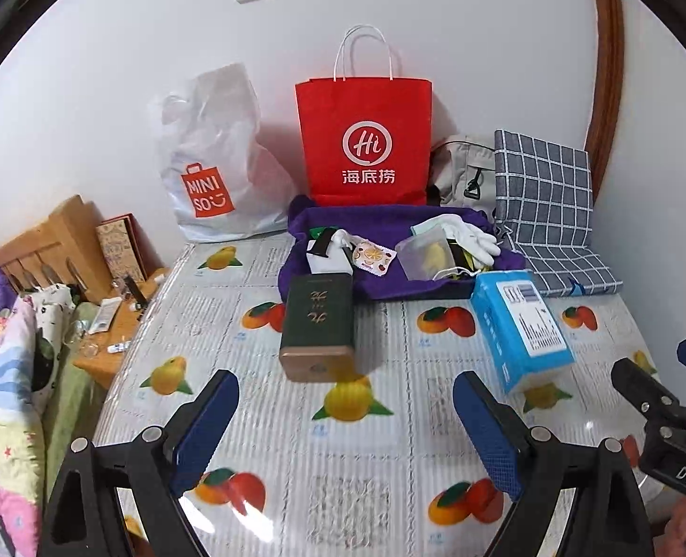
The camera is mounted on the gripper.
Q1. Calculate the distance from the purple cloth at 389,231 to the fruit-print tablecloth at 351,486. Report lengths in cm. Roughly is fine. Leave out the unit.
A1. 42

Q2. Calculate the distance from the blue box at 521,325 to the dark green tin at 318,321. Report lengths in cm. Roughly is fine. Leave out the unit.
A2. 24

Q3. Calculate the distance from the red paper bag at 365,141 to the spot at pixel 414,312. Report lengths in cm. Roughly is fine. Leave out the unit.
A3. 30

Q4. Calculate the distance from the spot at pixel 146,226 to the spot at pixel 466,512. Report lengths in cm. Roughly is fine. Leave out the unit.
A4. 95

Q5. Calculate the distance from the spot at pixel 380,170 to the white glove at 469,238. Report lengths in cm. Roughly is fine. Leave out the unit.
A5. 21

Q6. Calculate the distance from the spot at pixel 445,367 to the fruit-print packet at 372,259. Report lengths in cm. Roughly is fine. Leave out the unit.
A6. 21

